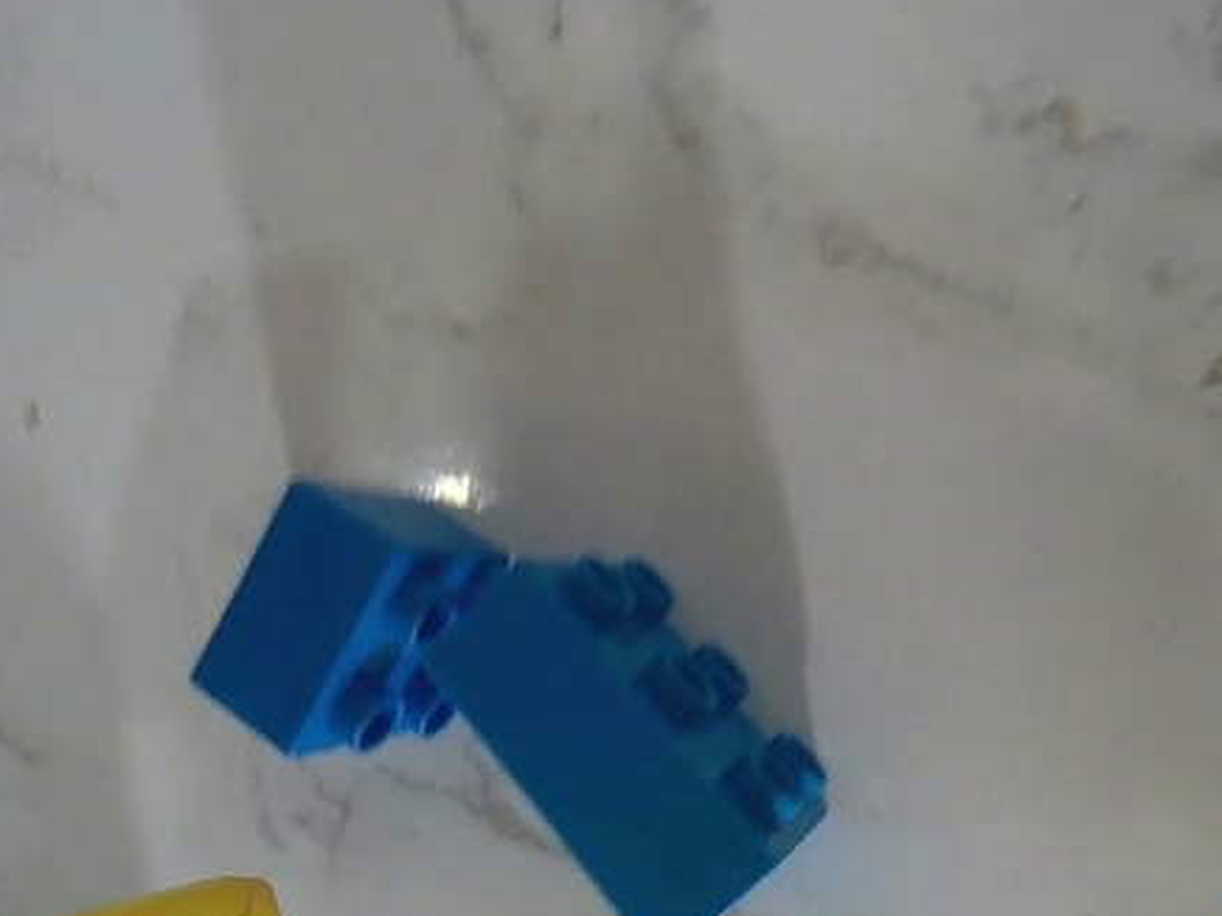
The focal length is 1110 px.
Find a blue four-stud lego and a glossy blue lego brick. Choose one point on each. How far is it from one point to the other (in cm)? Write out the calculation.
Blue four-stud lego: pixel (372, 622), depth ≈ 14.2 cm
Glossy blue lego brick: pixel (616, 720), depth ≈ 13.0 cm
Offset across the image ≈ 3.4 cm
Depth offset = 14.2 - 13.0 = 1.2 cm
Total distance = √(offset across the image² + depth offset²) = √(3.4² + 1.2²) = 3.6 cm
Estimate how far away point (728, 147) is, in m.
0.165
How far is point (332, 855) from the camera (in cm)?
17.4
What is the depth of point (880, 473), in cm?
15.5
